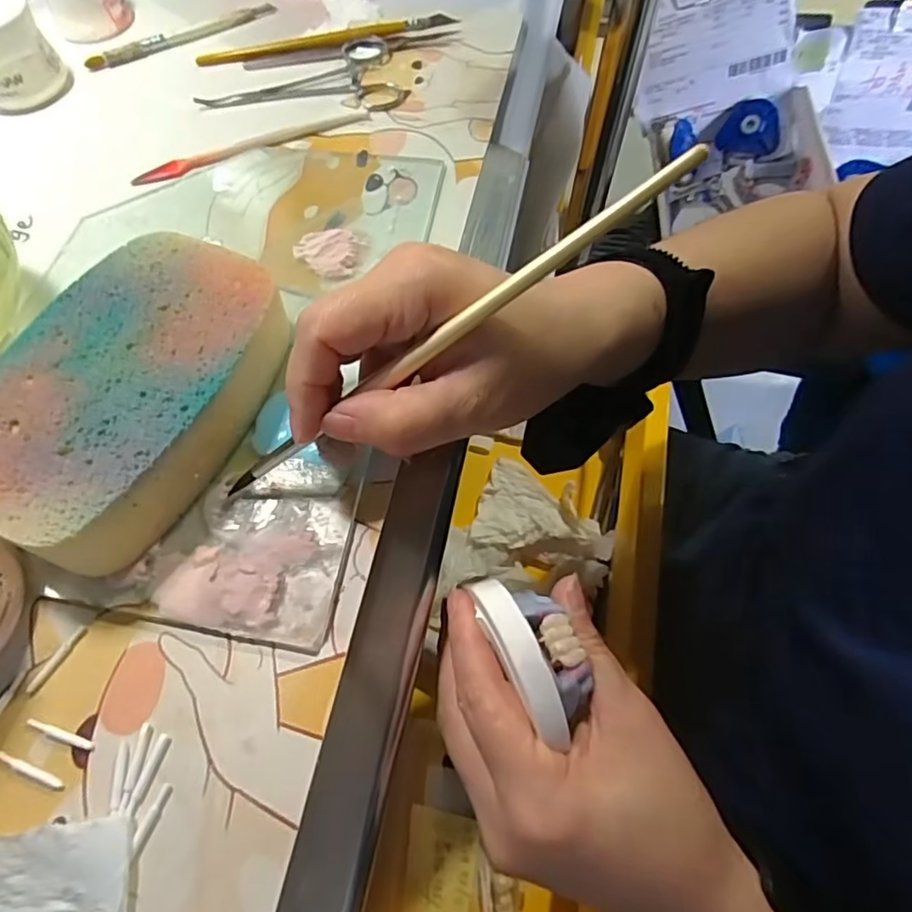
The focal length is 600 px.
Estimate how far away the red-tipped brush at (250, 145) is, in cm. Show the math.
Edges: (131, 184), (367, 112)
Real size across the line of sight ≈ 14.2 cm
Apparent size = √((367 - 131)² + (184 - 112)²) = 247 px
Distance from the camera = focal length × real size / apparent size = 600 × 14.2 / 247 = 34.5 cm
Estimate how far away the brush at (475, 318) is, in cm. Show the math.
Edges: (227, 493), (707, 149)
Real size across the line of sight ≈ 19.2 cm
Apparent size = √((707 - 227)² + (493 - 149)²) = 591 px
Distance from the camera = focal length × real size / apparent size = 600 × 19.2 / 591 = 19.5 cm
